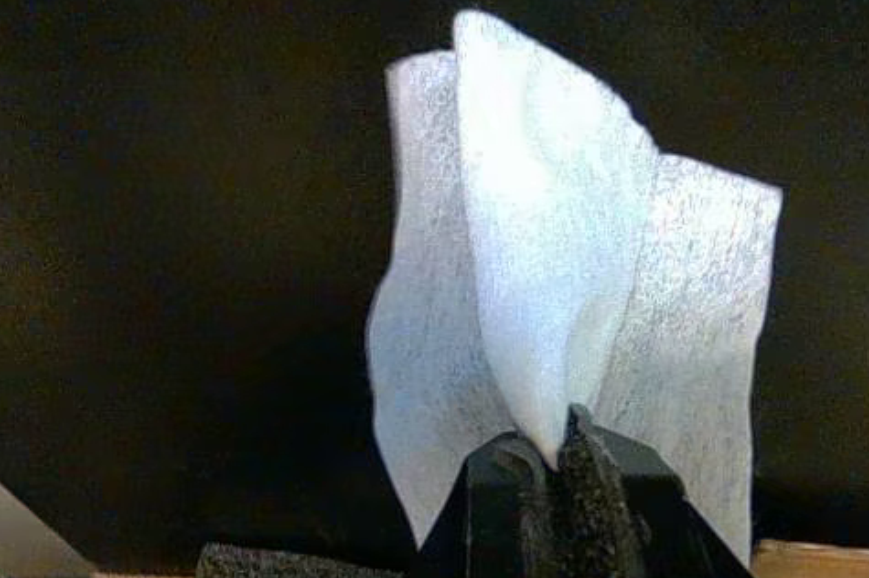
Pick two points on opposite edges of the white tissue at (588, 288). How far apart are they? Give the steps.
Real span ≈ 6.7 cm
Opposite edges: (389, 273), (763, 302)
Span in the image = √((763 − 389)² + (302 − 273)²) = 375 px
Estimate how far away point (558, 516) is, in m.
0.080
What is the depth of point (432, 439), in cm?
12.3
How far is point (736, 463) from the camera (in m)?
0.134
